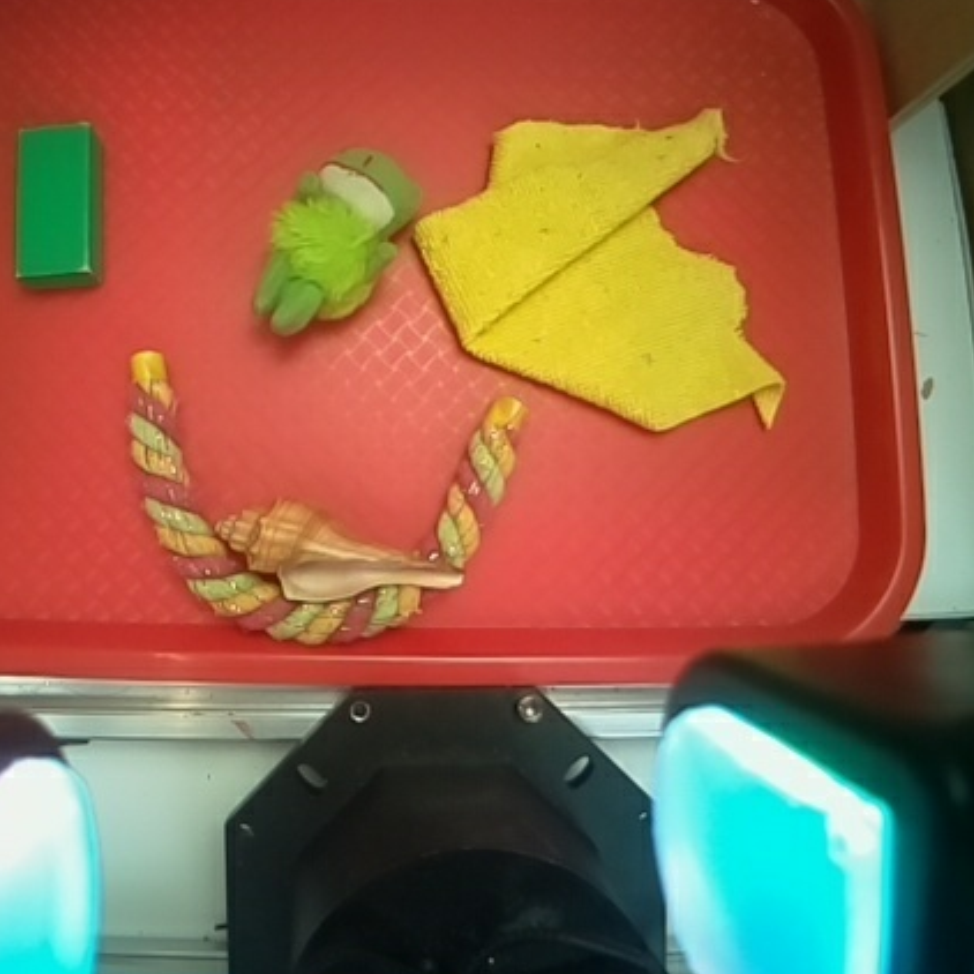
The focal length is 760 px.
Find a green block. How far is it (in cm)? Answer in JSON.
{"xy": [56, 201], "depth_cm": 28.8}
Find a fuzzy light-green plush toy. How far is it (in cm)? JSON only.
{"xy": [335, 243], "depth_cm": 27.3}
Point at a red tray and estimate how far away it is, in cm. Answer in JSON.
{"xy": [377, 640], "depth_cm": 28.0}
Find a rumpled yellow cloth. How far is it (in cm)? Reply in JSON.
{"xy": [617, 285], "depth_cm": 30.1}
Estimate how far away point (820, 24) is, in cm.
31.6
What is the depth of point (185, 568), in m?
0.280
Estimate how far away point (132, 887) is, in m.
0.284
